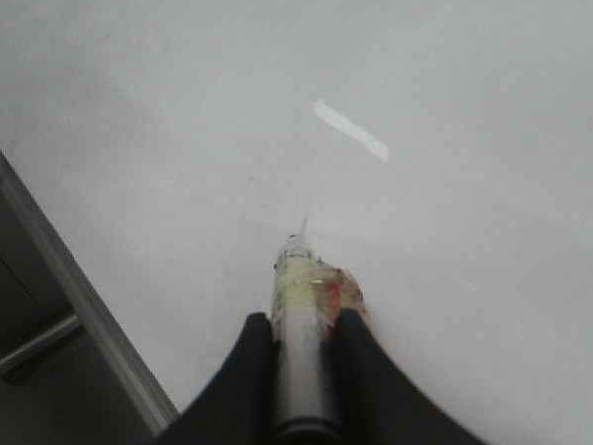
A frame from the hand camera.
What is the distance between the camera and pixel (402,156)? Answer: 0.185m.
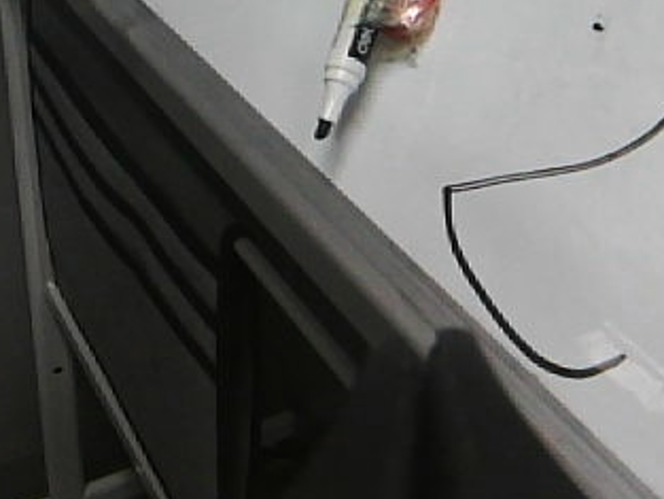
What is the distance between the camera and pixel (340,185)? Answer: 0.377m.
